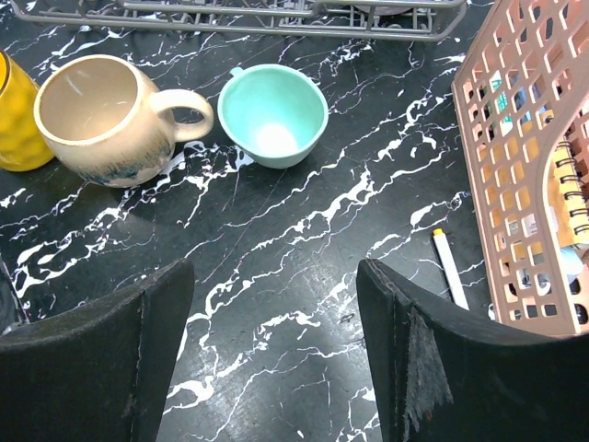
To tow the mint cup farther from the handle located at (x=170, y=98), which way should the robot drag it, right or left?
Right
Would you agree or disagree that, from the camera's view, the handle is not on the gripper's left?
Disagree
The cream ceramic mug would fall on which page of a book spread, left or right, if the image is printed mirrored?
Right
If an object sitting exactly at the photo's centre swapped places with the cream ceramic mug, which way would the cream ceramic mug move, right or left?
Right
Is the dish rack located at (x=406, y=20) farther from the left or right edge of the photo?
Left
